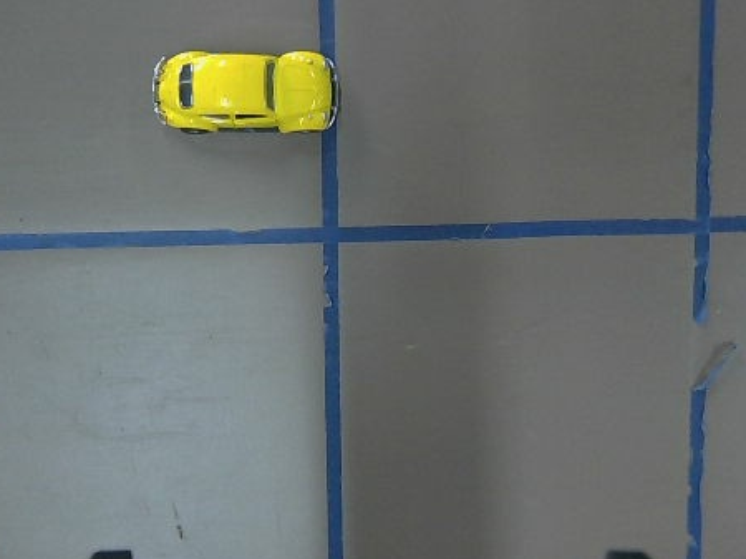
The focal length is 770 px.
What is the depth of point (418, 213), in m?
0.496
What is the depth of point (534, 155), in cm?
49.3
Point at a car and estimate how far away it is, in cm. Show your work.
Location: (246, 92)
Endpoints: (153, 94), (337, 91)
Size in the image = sqrt((337 - 153)**2 + (94 - 91)**2) = 184 px
Actual size ~ 11.1 cm
Distance = focal length * actual size / size in the image = 770 * 11.1 / 184 = 46.5 cm
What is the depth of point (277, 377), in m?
0.504
